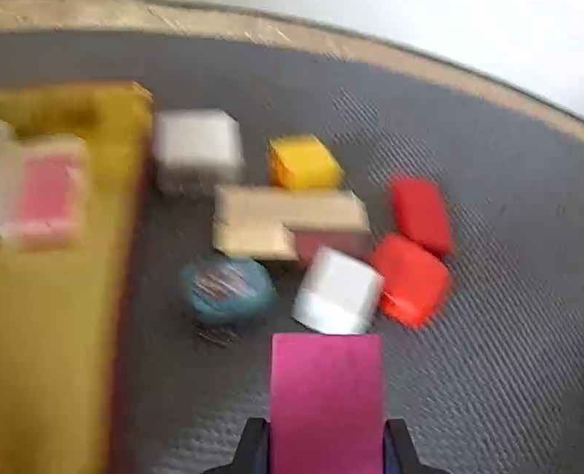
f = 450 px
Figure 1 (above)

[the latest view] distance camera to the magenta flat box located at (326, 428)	10.6 centimetres
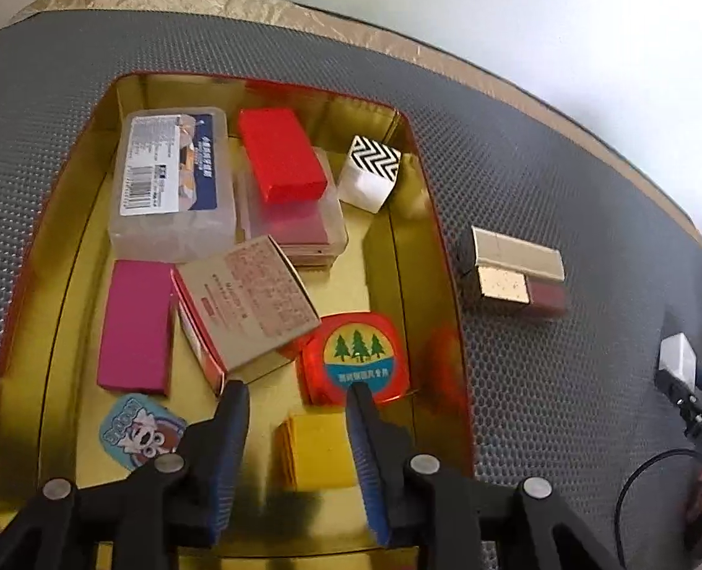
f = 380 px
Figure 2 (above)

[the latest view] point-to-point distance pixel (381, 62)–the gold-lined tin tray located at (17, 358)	37.1 centimetres
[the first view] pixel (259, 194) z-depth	25.6 centimetres
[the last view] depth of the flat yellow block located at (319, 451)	13.3 centimetres
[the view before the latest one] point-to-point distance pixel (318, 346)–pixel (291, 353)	0.7 centimetres
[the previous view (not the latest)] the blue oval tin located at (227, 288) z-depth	21.5 centimetres
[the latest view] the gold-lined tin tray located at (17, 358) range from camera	9.7 centimetres
